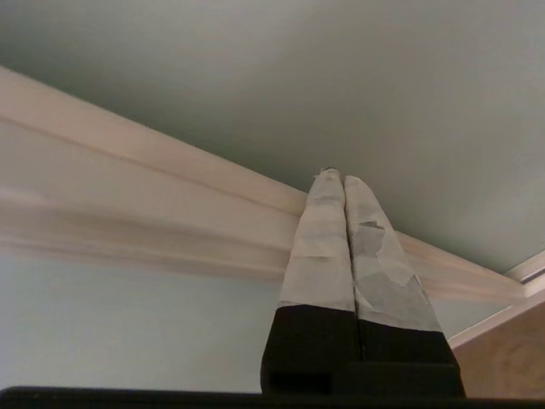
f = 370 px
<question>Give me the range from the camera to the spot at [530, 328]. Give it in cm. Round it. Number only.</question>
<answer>56</answer>
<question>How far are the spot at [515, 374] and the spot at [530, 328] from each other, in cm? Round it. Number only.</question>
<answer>8</answer>
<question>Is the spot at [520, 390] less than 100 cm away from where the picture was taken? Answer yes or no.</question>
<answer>Yes</answer>
